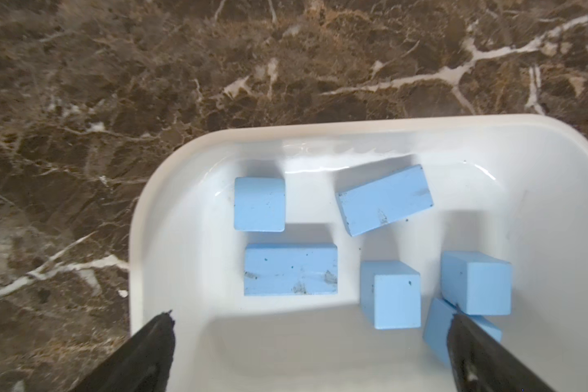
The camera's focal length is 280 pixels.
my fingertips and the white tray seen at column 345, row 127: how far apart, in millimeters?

I estimate 82 mm.

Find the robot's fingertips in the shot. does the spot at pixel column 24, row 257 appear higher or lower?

The spot at pixel column 24, row 257 is higher in the shot.

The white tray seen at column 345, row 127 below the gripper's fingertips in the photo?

No.

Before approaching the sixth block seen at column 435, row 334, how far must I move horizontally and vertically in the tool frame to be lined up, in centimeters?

Move the gripper 8.4 cm right and 8.6 cm down.

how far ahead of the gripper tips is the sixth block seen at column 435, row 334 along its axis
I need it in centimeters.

Around 5.7 cm forward.

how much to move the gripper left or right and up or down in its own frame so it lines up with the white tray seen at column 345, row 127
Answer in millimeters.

Aligning the claw with the white tray seen at column 345, row 127 in gripper coordinates takes 16 mm right and 47 mm up.

